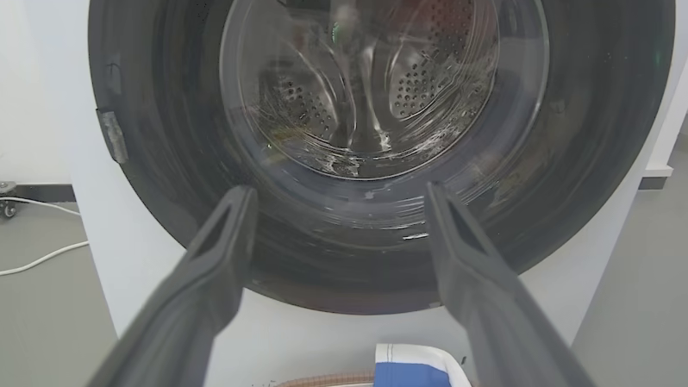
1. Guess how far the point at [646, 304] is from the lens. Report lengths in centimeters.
Roughly 81.0 centimeters
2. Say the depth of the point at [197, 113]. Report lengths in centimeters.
Roughly 38.1 centimeters
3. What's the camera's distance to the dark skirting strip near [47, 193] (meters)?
Roughly 1.081 meters
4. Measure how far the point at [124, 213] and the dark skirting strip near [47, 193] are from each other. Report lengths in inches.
Roughly 32.8 inches
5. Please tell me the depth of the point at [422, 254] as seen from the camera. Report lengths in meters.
Roughly 0.445 meters
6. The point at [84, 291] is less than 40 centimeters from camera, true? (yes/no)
No
